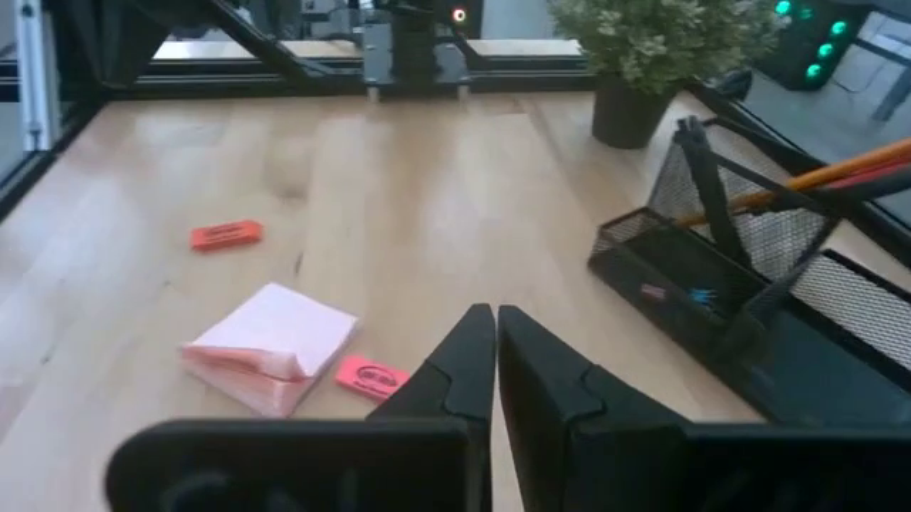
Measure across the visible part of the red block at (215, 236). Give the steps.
Actual span ≈ 5.2 cm
Opposite edges: (190, 241), (262, 229)
Span in pixels = √((262 − 190)² + (241 − 229)²) = 73 px
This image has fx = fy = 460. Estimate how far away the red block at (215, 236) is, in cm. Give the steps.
Distance = focal length × actual span ÷ span in pixels = 460 × 5.2 ÷ 73 = 32.8 cm
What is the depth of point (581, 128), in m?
0.519
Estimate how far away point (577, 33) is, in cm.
40.7
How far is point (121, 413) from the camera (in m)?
0.249
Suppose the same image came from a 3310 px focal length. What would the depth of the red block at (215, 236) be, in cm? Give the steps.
Distance = focal length × actual span ÷ span in pixels = 3310 × 5.2 ÷ 73 = 235.8 cm
